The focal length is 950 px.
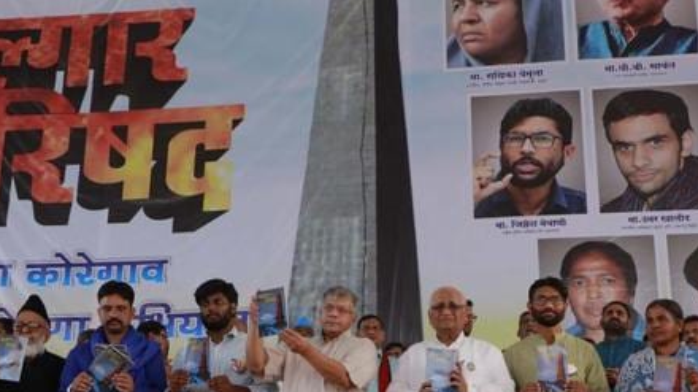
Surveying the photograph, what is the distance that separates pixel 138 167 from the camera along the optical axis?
295 inches

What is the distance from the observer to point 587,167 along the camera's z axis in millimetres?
6924

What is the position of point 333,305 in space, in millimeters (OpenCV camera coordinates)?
(-61, 443, 3846)

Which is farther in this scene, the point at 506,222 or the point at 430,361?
the point at 506,222

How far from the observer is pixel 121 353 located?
3.96 m

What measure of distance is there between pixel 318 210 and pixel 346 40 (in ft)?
4.64

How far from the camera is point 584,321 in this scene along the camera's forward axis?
6445 millimetres

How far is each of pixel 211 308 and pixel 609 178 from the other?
373cm

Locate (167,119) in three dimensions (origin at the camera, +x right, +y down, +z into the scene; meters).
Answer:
(-1.45, -0.61, 7.60)

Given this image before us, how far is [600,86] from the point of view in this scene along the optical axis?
7110 millimetres

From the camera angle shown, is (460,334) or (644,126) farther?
(644,126)

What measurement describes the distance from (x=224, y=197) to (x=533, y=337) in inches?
149

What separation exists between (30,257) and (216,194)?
1.52 m

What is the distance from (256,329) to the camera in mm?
3815

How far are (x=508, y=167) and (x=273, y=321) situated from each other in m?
3.52

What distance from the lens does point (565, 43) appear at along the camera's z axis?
23.8ft

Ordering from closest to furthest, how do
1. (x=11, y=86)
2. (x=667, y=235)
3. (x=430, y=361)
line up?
(x=430, y=361) < (x=667, y=235) < (x=11, y=86)

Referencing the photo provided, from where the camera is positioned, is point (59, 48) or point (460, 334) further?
point (59, 48)

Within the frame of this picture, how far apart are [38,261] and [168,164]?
4.07 ft

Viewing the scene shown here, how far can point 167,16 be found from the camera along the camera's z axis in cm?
793

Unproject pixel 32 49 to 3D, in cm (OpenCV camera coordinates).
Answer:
(-263, -121, 796)

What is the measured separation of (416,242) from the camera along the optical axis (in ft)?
22.6

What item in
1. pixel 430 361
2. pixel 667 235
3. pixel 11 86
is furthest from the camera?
pixel 11 86
